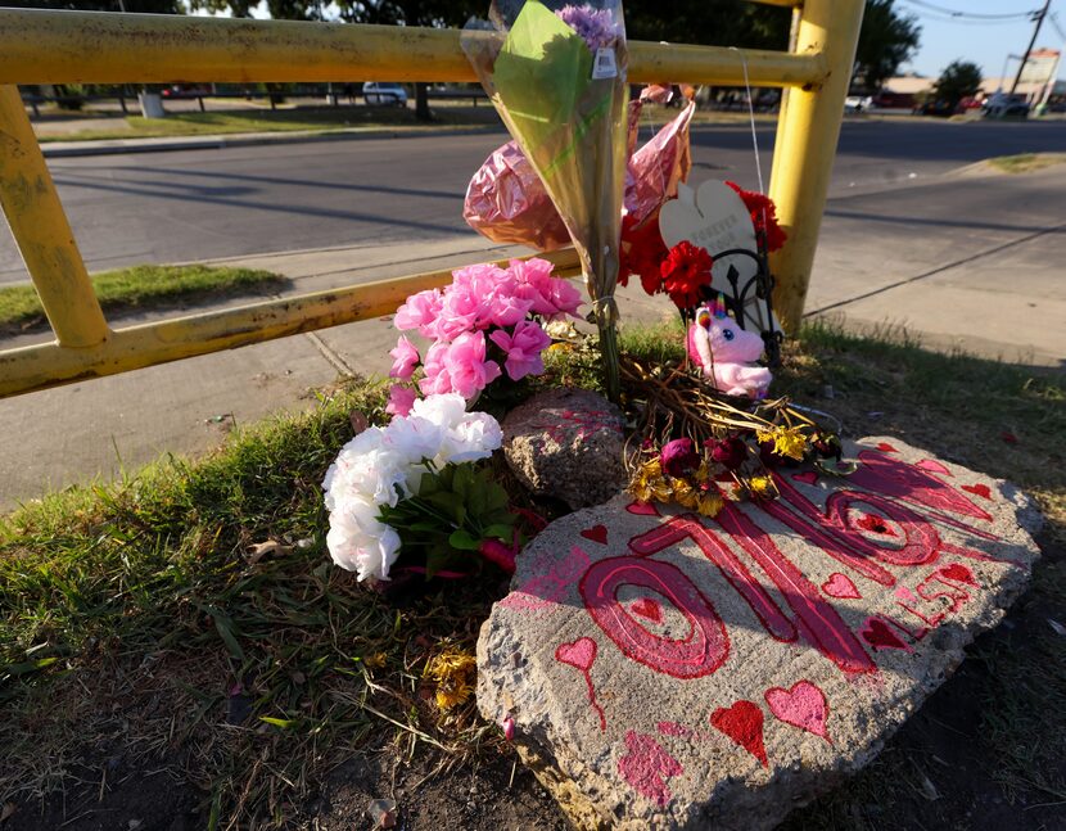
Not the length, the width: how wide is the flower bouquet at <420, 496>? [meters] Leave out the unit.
0.250
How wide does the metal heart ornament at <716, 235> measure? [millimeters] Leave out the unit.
167
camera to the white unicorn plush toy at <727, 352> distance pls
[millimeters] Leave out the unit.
1280
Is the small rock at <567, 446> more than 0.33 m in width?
no
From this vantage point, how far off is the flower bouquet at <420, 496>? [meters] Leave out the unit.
0.984
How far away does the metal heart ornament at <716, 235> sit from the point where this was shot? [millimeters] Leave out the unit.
1467
